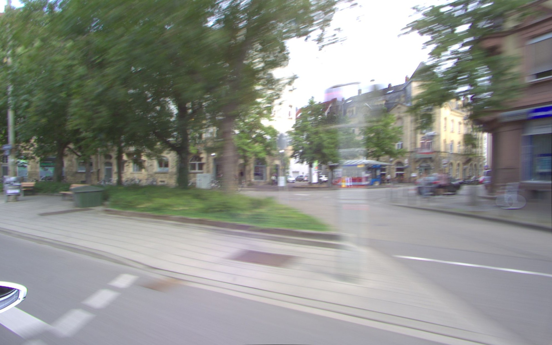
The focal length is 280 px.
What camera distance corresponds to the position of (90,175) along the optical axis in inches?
1336

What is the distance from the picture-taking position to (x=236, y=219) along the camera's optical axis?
7406mm

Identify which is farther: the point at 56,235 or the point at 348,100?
the point at 56,235

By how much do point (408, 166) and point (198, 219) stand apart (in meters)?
48.5

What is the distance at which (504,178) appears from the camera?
14.3m

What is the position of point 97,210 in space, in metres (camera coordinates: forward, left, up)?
(10.63, 6.74, -1.19)

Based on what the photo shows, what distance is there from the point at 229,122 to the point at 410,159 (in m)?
47.0

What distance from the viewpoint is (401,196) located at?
19.8 m

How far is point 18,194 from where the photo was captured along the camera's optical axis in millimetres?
14735

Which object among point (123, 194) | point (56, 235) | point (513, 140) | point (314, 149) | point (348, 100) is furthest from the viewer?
point (314, 149)

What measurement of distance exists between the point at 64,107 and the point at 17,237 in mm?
5819

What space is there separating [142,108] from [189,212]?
5789 mm

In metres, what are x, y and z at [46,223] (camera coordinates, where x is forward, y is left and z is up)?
(8.53, 6.95, -1.32)

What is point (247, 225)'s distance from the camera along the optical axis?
698 cm

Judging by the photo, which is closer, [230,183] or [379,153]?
[230,183]

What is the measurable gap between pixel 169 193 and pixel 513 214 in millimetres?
12339

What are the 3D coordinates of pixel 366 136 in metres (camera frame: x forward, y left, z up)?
(39.24, -12.49, 5.47)

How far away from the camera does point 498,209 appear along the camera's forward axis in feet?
37.7

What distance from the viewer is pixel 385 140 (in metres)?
38.3

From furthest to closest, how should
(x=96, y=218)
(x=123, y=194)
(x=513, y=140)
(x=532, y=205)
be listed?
(x=513, y=140) → (x=532, y=205) → (x=123, y=194) → (x=96, y=218)

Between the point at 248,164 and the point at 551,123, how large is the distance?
22.3m

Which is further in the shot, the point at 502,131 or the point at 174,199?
the point at 502,131

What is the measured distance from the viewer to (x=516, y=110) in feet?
45.3
